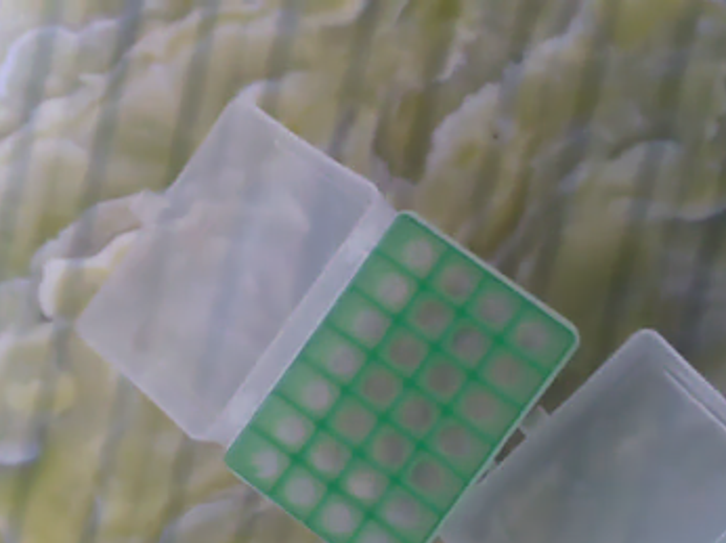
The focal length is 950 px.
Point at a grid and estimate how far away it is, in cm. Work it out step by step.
Location: (431, 359)
Edge pixels: (306, 522), (494, 273)
Apparent size = √((494 - 306)² + (522 - 273)²) = 312 px
Actual size ≈ 12.0 cm
Depth = focal length · actual size / apparent size = 950 · 12.0 / 312 = 36.5 cm
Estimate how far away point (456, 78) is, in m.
0.488
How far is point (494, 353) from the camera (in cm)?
35.9
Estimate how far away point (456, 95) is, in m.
0.489
